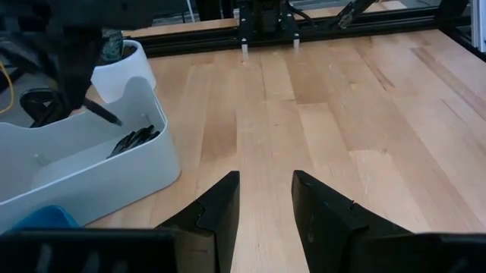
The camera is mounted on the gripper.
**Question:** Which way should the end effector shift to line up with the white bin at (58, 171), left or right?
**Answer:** Left.

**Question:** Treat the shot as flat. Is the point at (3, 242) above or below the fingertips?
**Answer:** Below.

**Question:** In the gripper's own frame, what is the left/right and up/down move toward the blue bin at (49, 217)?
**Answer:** 183 mm to the left, then 83 mm down.

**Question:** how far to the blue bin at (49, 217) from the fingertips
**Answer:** Approximately 216 mm.

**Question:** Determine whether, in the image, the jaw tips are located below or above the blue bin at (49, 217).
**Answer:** Above.

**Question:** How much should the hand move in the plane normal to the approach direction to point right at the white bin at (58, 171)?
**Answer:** 261 mm to the left, then 97 mm down.

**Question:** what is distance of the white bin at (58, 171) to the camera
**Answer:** Approximately 326 mm.

